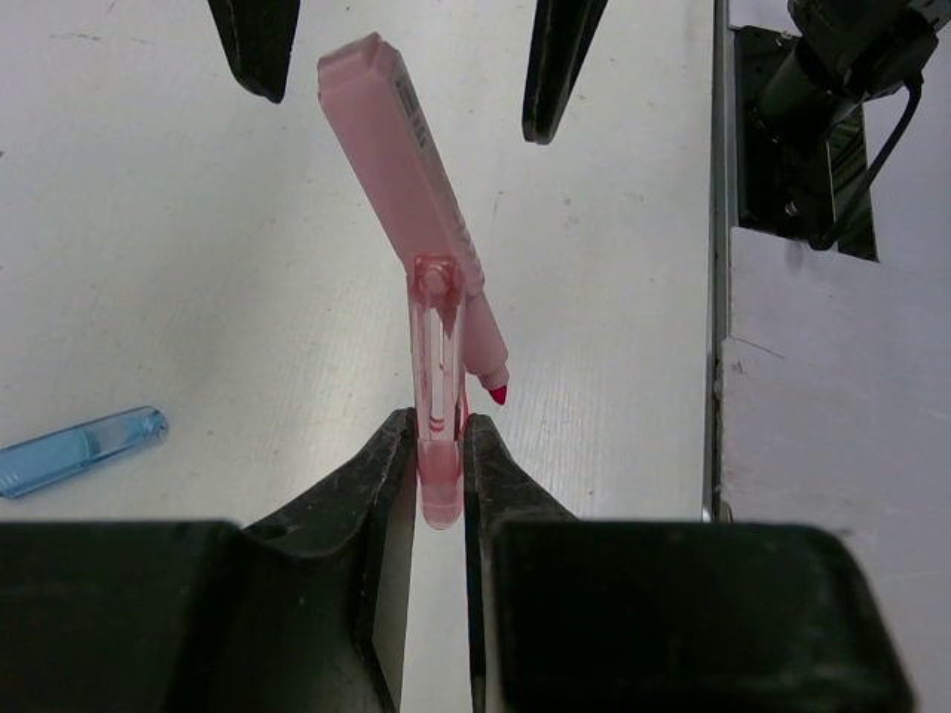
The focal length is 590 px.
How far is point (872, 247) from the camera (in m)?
0.441
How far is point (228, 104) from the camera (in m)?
0.410
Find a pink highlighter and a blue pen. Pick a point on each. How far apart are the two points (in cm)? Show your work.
Pink highlighter: pixel (367, 95), depth ≈ 9.4 cm
Blue pen: pixel (40, 461), depth ≈ 30.3 cm
Offset in the image plane ≈ 22.7 cm
Depth offset = 30.3 - 9.4 = 20.9 cm
Straight-line distance = √(offset in the image plane² + depth offset²) = √(22.7² + 20.9²) = 30.9 cm
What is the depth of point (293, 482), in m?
0.328
